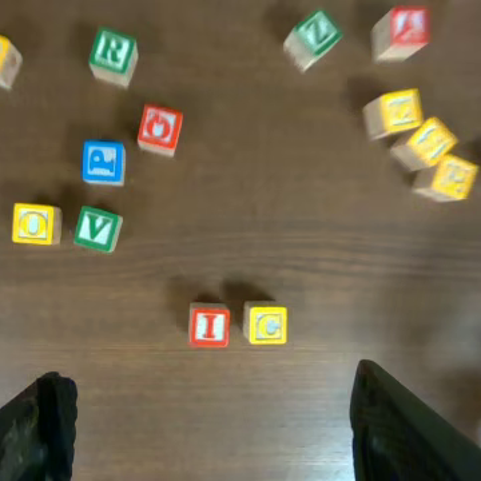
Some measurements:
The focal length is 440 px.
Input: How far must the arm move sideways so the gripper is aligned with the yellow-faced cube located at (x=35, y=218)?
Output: Maybe 12.7 centimetres left.
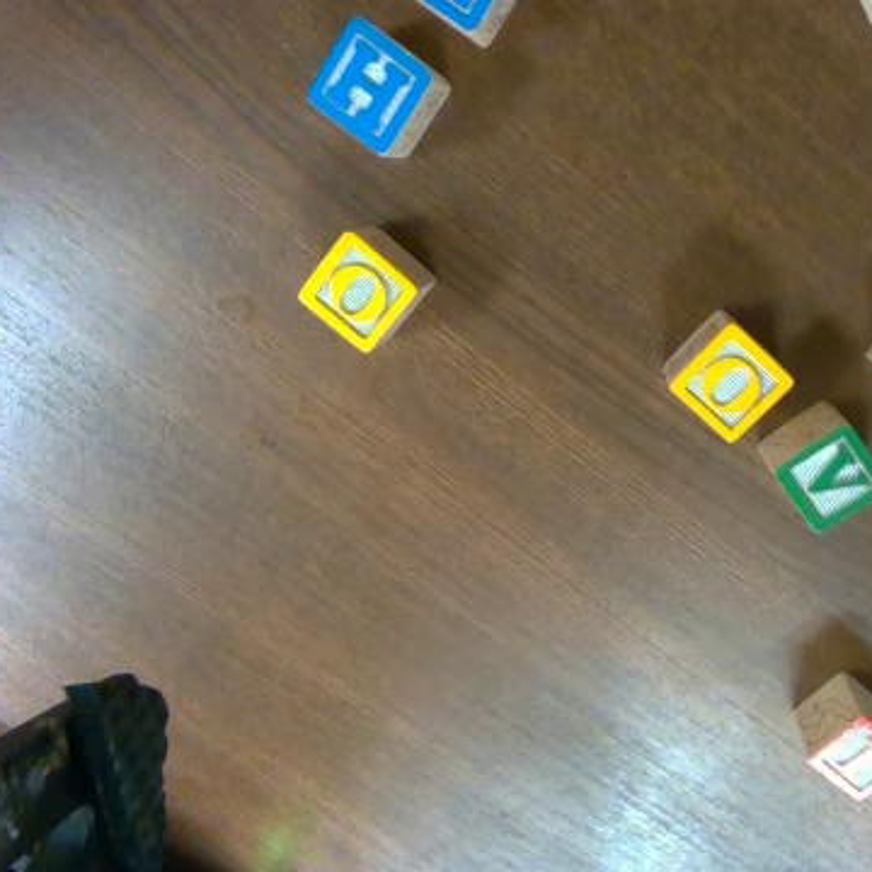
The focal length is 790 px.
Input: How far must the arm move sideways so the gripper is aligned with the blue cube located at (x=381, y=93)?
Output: Maybe 5.2 centimetres left.
